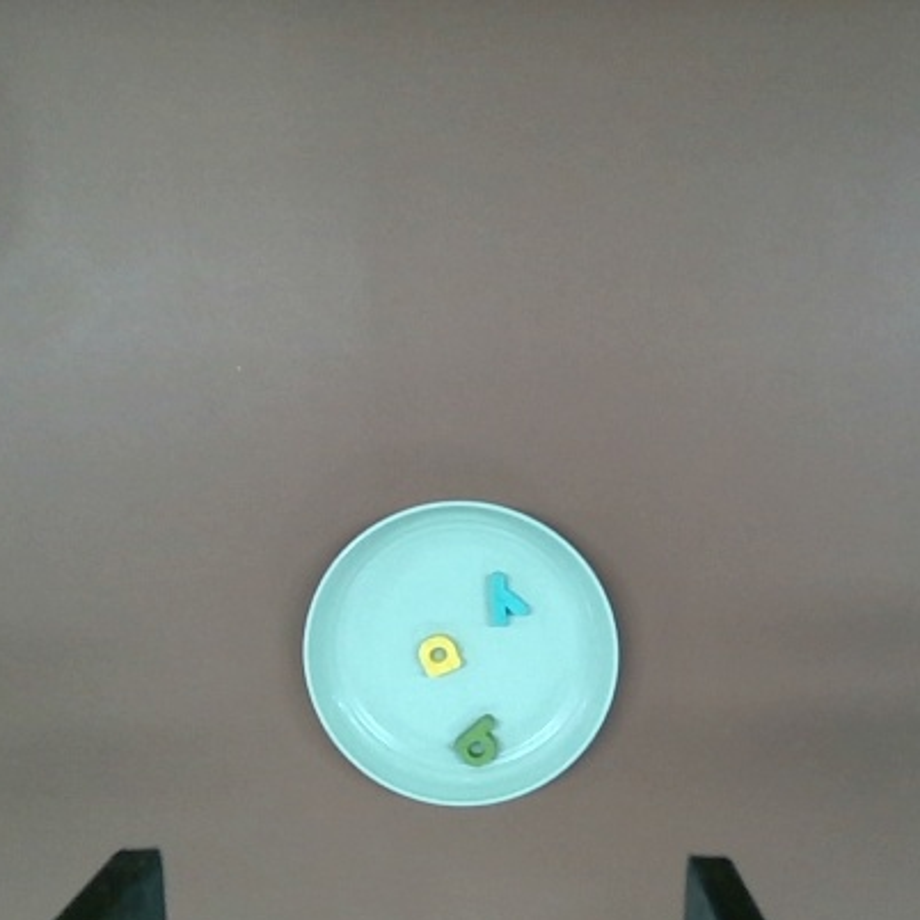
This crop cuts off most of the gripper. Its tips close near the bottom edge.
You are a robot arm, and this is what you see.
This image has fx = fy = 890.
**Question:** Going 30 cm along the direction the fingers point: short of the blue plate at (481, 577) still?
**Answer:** yes

